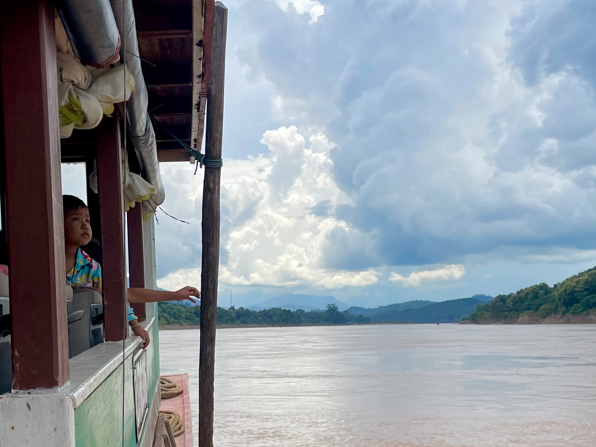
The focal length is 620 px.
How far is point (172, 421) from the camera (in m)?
7.098
